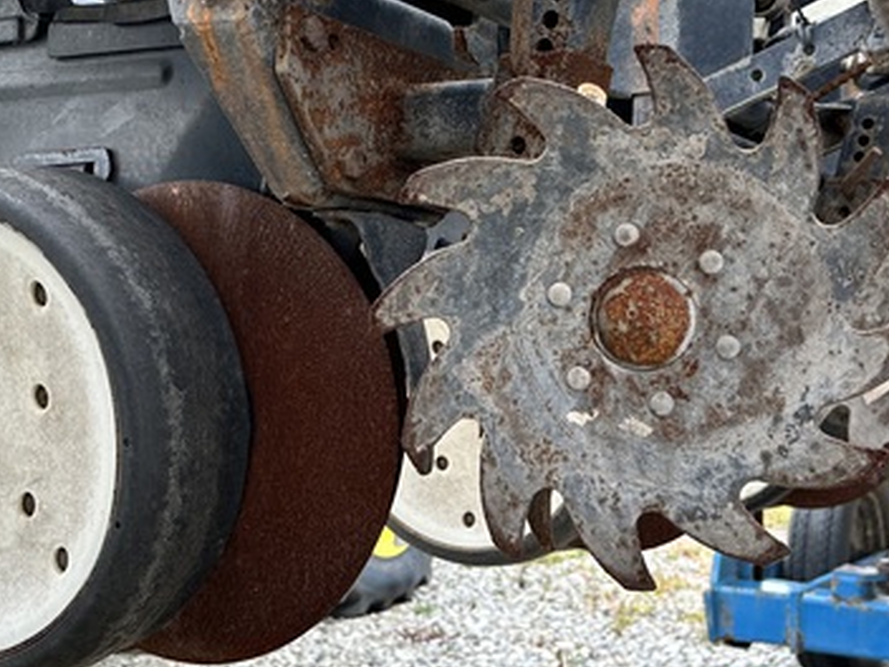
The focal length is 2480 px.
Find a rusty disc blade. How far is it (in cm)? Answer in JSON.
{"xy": [291, 425], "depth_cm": 192.2}
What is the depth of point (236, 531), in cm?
191.3
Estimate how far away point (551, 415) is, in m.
1.809
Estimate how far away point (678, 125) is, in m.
1.801
